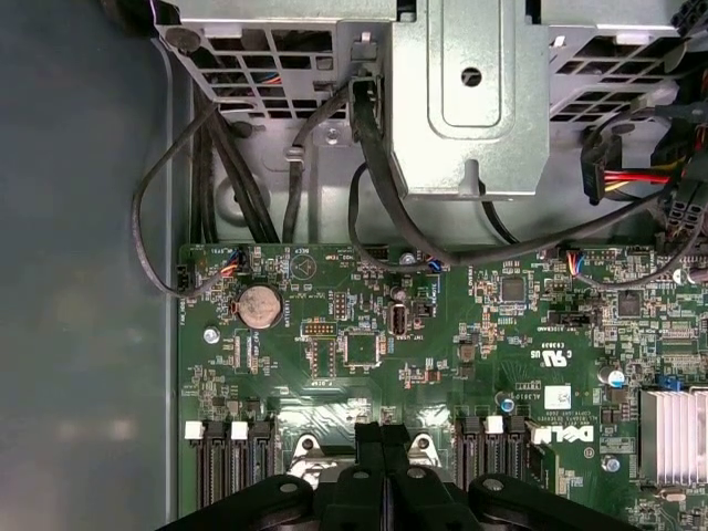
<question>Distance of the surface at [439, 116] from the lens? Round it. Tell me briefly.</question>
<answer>The distance between the lens and the surface at [439, 116] is 0.13 m.</answer>
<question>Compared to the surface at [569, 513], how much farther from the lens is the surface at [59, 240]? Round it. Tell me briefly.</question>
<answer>The range offset of the surface at [59, 240] beyond the surface at [569, 513] is 0.03 m.</answer>
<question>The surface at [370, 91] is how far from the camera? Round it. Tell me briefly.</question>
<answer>The camera sees the surface at [370, 91] at a depth of 0.15 m.</answer>
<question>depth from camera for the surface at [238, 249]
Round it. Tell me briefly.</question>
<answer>The surface at [238, 249] appears at a camera distance of 0.20 m.</answer>
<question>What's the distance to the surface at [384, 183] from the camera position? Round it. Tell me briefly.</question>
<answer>The camera sees the surface at [384, 183] at a depth of 0.14 m.</answer>
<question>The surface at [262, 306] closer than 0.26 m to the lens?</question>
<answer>yes</answer>
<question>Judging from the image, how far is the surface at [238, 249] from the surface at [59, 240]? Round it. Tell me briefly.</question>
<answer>The surface at [59, 240] lies at a distance from the surface at [238, 249] of about 0.08 m.</answer>
